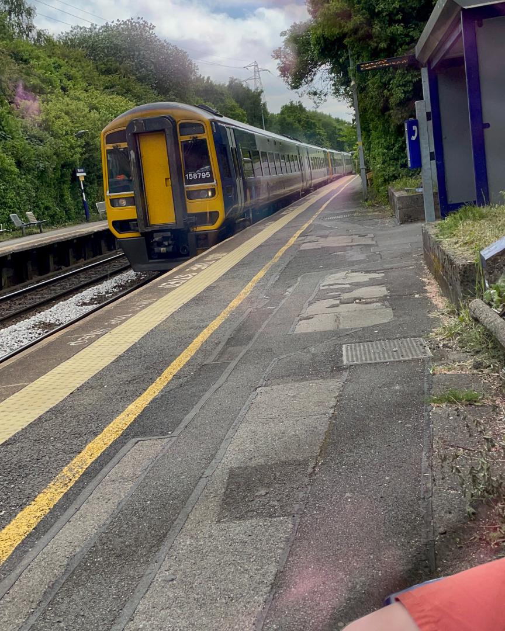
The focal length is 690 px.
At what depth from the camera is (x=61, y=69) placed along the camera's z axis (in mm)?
48938

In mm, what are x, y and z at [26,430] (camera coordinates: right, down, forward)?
(-1506, 766, 4582)

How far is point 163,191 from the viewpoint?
13430 millimetres

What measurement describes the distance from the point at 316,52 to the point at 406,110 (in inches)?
209

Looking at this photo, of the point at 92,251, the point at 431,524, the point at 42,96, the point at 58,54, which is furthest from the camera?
the point at 58,54

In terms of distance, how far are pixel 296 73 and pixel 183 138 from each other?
18.3 meters

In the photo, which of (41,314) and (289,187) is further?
(289,187)

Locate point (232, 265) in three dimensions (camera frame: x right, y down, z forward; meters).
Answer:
(-0.30, -0.77, 10.59)

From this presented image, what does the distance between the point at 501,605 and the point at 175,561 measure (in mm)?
1717

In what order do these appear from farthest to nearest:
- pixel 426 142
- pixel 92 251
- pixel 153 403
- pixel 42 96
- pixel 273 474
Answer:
pixel 42 96 > pixel 92 251 > pixel 426 142 > pixel 153 403 > pixel 273 474

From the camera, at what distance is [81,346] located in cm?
692

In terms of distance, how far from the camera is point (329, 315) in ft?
21.2

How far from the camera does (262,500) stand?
3.07 metres

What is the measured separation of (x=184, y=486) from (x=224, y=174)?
11223 mm

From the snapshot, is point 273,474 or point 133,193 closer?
point 273,474

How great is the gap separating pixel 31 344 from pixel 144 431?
4918 mm

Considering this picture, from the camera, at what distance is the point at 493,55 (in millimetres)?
7938

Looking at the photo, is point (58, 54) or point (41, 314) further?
point (58, 54)

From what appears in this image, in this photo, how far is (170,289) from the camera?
9.34m

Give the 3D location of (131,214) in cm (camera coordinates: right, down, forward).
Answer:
(-241, -201, 1368)

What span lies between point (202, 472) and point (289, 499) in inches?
23.8

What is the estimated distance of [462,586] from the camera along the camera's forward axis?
1227mm

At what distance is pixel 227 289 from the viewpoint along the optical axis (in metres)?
8.66
